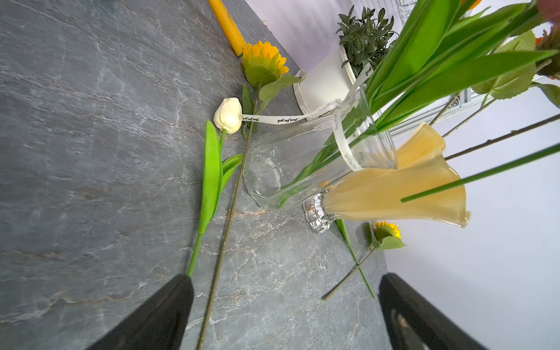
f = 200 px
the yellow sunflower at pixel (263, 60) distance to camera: 32.2cm
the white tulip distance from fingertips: 20.8cm
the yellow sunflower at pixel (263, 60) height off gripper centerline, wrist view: up: 9.6cm
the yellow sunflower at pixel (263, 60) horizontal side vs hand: left
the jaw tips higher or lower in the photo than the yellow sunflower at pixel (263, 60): lower
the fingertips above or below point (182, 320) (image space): above
